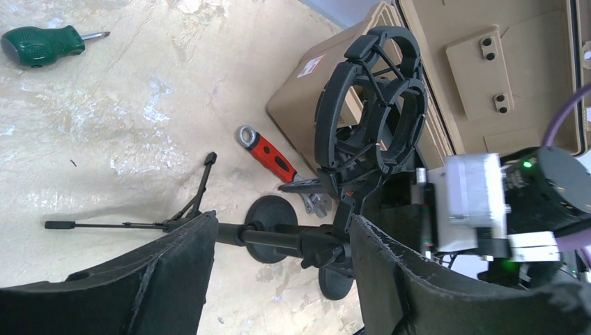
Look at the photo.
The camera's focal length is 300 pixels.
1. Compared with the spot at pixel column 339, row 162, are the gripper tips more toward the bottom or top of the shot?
bottom
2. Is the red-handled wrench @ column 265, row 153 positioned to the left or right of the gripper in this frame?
left
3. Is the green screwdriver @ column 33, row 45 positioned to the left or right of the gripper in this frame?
left
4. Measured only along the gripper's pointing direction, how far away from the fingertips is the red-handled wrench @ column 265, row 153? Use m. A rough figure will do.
0.26
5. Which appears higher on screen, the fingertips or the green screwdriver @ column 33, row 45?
the green screwdriver @ column 33, row 45
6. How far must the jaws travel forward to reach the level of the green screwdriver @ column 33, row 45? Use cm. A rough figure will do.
18
